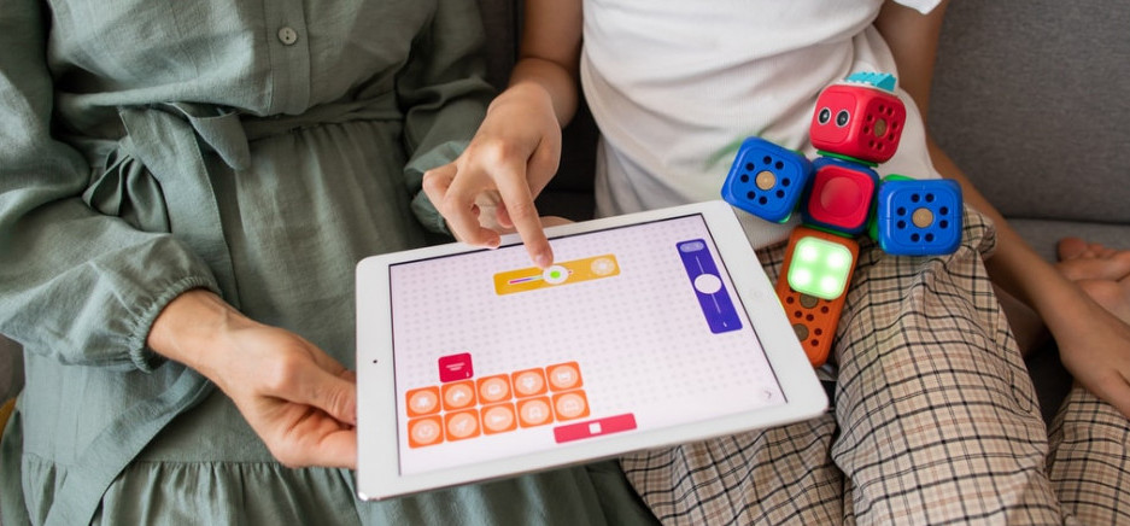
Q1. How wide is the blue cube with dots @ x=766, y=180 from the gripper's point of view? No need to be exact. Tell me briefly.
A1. Probably around 0.05 m.

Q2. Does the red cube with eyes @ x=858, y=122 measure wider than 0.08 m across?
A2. No.

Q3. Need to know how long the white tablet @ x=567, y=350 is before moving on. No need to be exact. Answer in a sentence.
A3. I'd say 0.22 m.

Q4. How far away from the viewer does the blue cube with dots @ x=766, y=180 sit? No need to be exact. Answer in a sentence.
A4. The camera is 0.54 m from the blue cube with dots @ x=766, y=180.

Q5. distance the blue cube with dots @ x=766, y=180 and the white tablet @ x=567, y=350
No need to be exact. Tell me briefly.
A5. roughly 0.16 m

